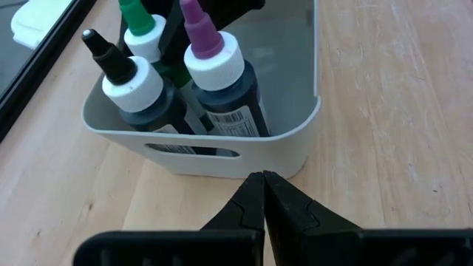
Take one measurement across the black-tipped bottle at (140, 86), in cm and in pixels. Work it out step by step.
True size ≈ 2.6 cm
Endpoints: (119, 108), (155, 72)
Size in the image = √((155 - 119)² + (108 - 72)²) = 51 px
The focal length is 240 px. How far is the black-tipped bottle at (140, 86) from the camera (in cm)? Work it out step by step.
Distance = focal length · true size / size in the image = 240 · 2.6 / 51 = 12.2 cm
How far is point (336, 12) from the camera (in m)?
0.25
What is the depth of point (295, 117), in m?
0.20
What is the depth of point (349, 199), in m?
0.16
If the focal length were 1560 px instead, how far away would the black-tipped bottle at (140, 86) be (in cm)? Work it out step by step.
Distance = focal length · true size / size in the image = 1560 · 2.6 / 51 = 79.5 cm
